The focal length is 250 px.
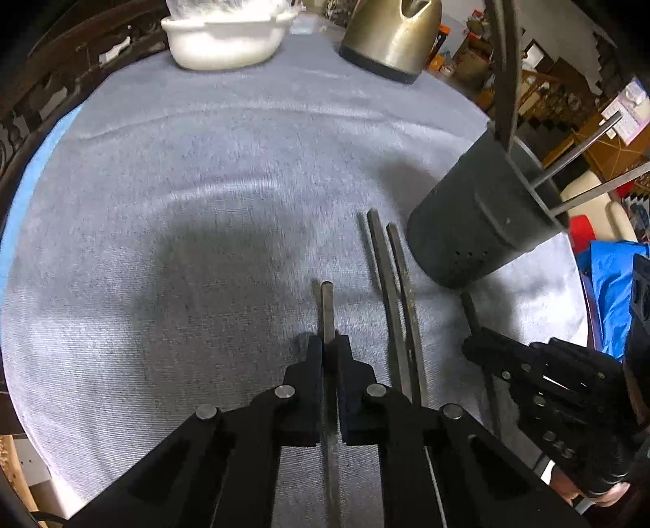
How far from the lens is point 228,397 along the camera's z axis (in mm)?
111

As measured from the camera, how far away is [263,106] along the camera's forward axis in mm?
198

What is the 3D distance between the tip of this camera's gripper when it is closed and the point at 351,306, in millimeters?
30

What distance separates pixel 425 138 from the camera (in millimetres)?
252

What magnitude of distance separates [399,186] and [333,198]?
68mm

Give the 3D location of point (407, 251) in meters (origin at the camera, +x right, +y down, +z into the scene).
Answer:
(0.061, -0.020, 0.174)

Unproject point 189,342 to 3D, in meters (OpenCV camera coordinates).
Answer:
(-0.071, 0.034, 0.115)

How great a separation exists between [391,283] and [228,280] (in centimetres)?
9.9

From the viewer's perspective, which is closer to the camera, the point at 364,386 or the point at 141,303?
the point at 364,386

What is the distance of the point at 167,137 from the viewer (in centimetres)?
15.6

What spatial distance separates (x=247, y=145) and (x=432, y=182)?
0.575ft

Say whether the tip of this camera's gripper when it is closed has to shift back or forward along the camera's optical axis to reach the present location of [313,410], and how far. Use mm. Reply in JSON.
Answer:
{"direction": "back", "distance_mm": 57}

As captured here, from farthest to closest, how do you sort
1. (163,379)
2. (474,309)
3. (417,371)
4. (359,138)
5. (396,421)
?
(359,138) → (474,309) → (417,371) → (163,379) → (396,421)

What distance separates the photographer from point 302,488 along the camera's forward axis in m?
0.101

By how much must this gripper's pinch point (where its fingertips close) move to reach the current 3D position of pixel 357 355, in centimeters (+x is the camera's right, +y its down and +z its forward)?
(1.9, 1.0, 0.7)

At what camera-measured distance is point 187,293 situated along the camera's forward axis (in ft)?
0.404

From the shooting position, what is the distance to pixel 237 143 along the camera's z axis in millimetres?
171

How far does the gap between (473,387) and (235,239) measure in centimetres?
19.6

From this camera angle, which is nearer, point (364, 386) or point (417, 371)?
point (364, 386)

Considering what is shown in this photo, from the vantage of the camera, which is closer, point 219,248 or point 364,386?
point 364,386

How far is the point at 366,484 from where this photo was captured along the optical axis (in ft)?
0.358

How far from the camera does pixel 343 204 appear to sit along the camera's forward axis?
174 mm

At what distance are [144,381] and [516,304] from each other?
30.6cm

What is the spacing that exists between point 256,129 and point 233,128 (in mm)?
21

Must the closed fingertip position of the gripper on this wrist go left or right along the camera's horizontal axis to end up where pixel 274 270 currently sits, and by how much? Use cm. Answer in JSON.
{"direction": "left", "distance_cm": 2.8}

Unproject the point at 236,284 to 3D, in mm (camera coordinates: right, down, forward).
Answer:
(-49, 3, 133)

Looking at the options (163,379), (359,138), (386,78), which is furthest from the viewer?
(386,78)
